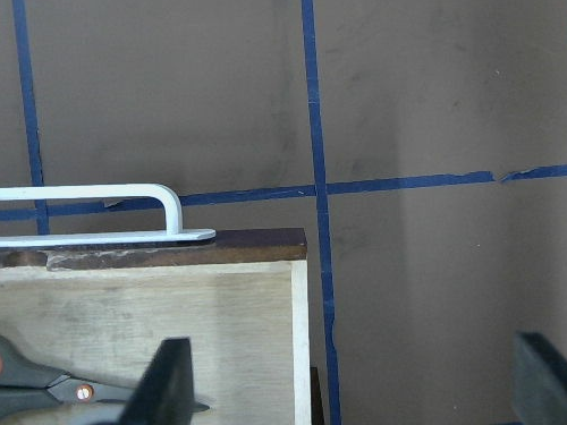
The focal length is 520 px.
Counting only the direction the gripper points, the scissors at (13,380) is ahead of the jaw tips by 0.169 metres.
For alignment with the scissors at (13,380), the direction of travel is left.
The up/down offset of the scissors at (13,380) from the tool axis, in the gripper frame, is 0.104 metres down.
